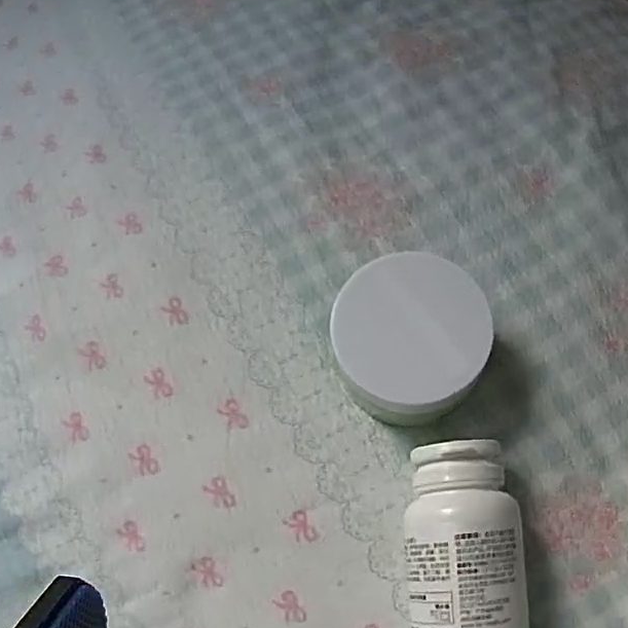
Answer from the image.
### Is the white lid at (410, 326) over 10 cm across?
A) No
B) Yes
A

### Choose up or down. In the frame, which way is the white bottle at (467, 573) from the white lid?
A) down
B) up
A

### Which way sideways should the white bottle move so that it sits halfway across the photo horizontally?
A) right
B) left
B

